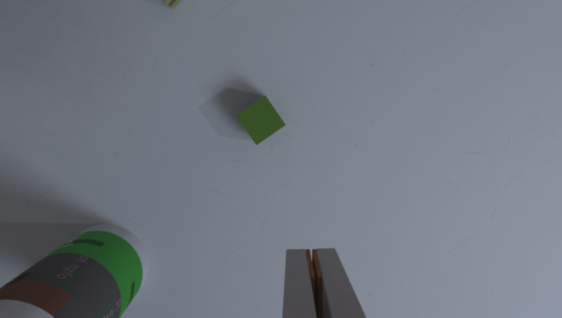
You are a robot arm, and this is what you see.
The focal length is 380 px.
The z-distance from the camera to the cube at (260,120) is 26.6cm.
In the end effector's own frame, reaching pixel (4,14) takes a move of 20.8cm left, 11.8cm up and 16.3cm forward.
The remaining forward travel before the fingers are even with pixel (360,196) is 16.2cm.
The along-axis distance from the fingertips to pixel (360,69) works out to 16.6cm.
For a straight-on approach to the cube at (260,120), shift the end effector 2.4cm left and 4.5cm up.
